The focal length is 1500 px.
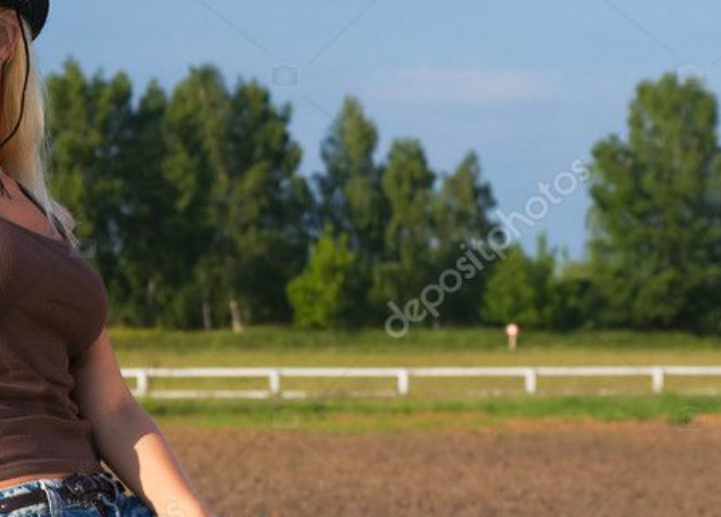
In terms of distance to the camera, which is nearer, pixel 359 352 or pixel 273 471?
pixel 273 471

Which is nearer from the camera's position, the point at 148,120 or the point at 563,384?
the point at 563,384

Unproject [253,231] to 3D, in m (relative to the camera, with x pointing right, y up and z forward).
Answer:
(-3.88, 0.98, 55.00)

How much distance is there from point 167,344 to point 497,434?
77.5ft

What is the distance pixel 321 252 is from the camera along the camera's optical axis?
170 ft

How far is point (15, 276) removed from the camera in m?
2.00

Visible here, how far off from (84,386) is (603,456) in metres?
15.5

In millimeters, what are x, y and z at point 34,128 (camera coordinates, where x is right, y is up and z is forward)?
(-506, 201, 2362)

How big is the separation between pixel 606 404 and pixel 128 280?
3077 centimetres

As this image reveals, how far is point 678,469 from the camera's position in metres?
15.5

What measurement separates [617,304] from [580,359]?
10.7 meters

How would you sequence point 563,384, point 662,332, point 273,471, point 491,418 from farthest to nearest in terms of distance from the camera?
point 662,332
point 563,384
point 491,418
point 273,471

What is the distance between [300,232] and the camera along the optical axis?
190ft

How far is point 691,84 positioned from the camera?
5631 centimetres

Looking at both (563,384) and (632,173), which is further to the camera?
(632,173)

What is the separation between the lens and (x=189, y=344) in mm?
43266

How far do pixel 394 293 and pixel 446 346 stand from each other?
28.3ft

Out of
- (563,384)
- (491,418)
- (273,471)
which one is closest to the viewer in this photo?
(273,471)

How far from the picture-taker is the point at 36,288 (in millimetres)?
2029

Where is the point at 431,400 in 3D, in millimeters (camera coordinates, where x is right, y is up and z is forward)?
(1222, -2443, 25604)

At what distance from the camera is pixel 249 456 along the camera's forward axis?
16.9m

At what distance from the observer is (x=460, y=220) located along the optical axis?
58066mm

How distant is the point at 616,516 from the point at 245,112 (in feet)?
157
